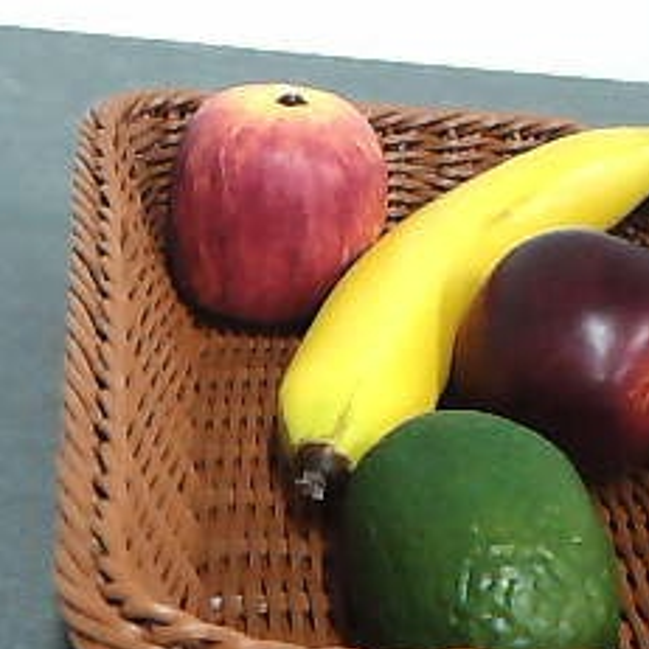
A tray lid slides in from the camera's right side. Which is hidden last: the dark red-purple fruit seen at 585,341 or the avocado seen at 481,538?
the avocado
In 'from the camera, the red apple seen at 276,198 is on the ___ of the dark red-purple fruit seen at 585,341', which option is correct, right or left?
left
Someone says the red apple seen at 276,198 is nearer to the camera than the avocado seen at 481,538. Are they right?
no
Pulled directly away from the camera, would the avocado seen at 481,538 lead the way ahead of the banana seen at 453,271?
no
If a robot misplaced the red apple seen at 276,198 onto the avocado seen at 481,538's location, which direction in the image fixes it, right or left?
left
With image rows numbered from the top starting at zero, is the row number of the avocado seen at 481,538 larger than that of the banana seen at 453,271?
yes
